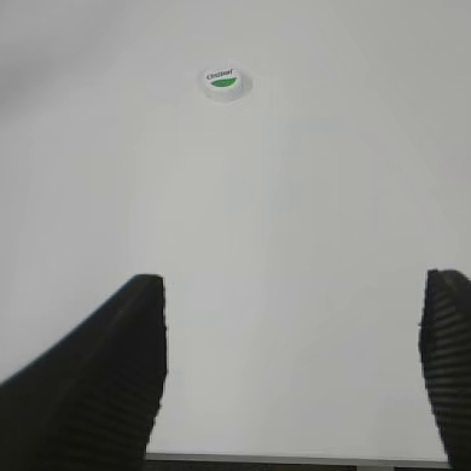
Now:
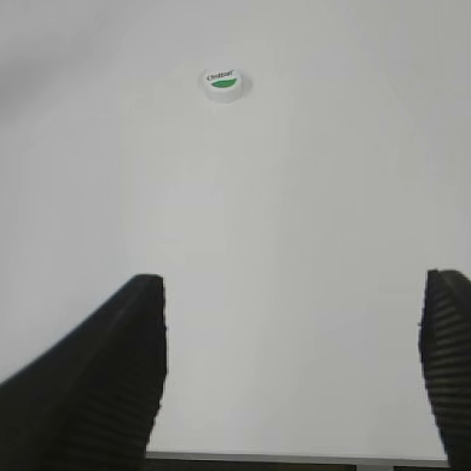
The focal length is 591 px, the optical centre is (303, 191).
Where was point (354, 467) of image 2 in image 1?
[354, 468]
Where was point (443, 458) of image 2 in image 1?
[444, 459]
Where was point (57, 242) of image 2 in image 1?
[56, 242]
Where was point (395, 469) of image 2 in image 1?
[395, 470]
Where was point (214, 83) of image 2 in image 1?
[214, 83]
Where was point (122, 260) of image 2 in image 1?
[122, 260]
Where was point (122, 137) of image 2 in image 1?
[121, 136]
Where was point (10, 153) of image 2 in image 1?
[9, 153]
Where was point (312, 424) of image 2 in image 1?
[312, 425]
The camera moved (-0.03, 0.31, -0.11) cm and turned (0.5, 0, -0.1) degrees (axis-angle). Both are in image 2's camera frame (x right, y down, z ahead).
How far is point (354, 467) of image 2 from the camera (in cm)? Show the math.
Same point in image 1: (354, 468)
Lens distortion: small
Corrected for the turn = (354, 468) rotated by (-0.5, 0, 0.1) degrees = (354, 474)
Parallax in y = 474 − 467 = 7 px, too small to triangulate
Estimated depth ≈ 36.8 cm
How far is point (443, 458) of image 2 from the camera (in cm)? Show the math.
Same point in image 1: (444, 459)
Lens distortion: small
Corrected for the turn = (444, 459) rotated by (-0.5, 0, 0.1) degrees = (444, 465)
Parallax in y = 465 − 458 = 7 px, too small to triangulate
Estimated depth ≈ 33.7 cm
